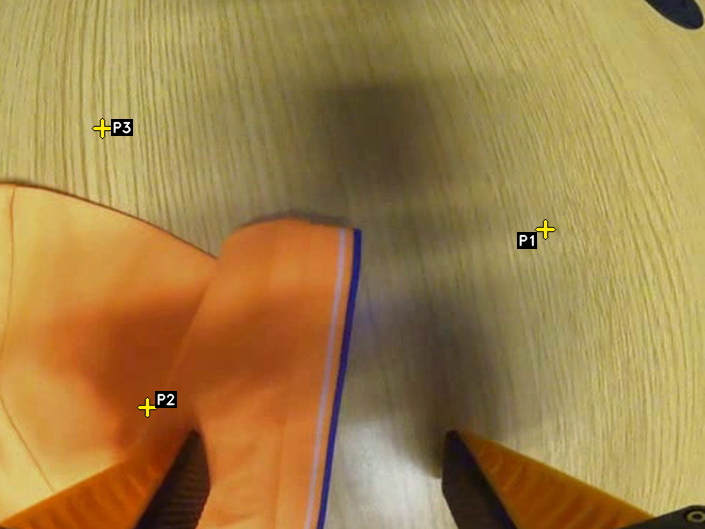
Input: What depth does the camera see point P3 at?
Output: Around 139 mm.
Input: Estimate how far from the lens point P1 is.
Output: Around 147 mm.
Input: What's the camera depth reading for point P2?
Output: Around 131 mm.
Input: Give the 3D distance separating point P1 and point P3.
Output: Around 156 mm.
